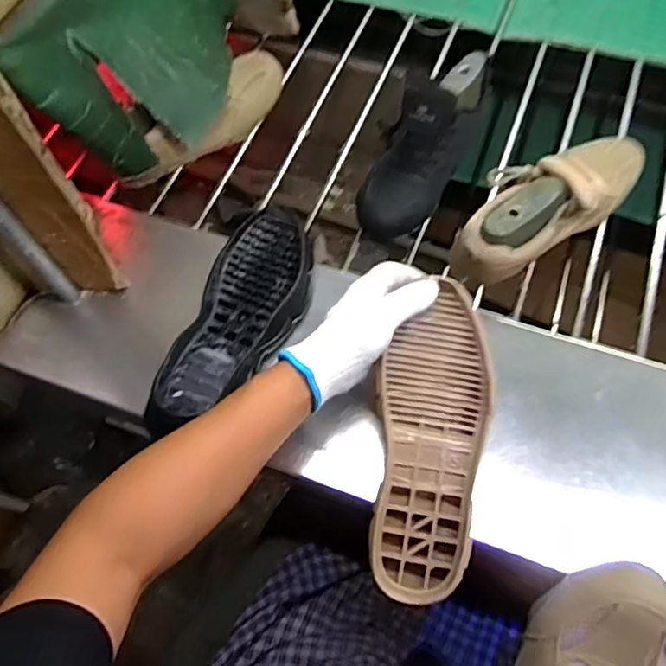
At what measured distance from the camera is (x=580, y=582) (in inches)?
18.81

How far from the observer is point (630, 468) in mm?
542

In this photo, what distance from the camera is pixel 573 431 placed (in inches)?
22.32

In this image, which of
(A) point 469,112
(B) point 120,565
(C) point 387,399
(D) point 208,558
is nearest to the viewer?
(B) point 120,565

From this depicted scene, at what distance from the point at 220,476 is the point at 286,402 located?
80mm

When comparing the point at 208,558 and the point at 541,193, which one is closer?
the point at 541,193

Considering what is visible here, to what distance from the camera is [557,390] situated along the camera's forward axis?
0.588 meters

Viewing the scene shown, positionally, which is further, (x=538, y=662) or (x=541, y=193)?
(x=541, y=193)

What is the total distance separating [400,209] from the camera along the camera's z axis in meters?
0.677

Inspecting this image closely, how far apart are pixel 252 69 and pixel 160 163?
18.0cm

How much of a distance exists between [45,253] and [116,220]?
0.510ft

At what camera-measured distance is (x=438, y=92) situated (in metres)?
0.650

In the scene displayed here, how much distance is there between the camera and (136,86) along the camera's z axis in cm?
66.6

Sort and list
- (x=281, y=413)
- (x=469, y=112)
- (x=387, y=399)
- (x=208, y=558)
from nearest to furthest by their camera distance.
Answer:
1. (x=281, y=413)
2. (x=387, y=399)
3. (x=469, y=112)
4. (x=208, y=558)

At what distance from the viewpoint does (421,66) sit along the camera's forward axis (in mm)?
898

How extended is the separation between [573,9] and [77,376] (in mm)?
912

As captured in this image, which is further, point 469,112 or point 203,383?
point 469,112

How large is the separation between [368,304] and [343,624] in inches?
14.20

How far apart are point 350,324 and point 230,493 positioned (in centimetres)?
17.7

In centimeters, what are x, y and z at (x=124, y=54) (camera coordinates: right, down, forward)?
(-24.0, -32.1, 65.2)

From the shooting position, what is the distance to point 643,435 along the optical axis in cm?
55.9

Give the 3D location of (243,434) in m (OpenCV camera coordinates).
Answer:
(-0.073, 0.082, 0.459)

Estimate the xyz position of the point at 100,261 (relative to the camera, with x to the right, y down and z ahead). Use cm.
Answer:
(-24.7, -7.6, 60.2)
